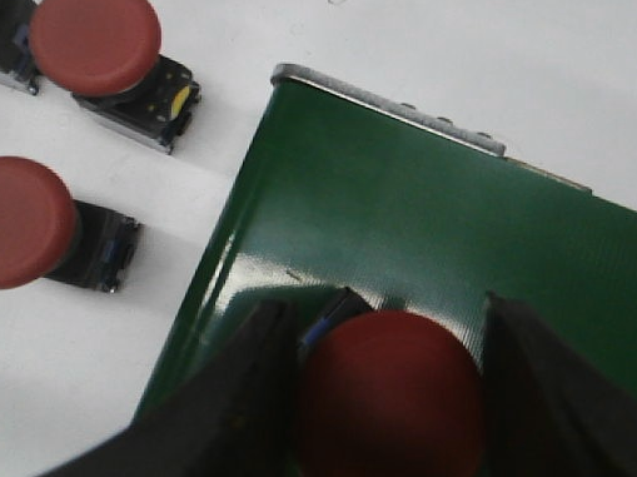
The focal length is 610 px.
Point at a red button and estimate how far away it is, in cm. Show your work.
Location: (30, 213)
Endpoints: (30, 160), (30, 281)
Size in the image = 281 - 160 = 121 px
Real size: about 3.4 cm
Distance from the camera = focal length * real size / size in the image = 610 * 3.4 / 121 = 17.1 cm
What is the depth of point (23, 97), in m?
0.255
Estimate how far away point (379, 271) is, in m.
0.191
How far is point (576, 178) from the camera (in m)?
0.280
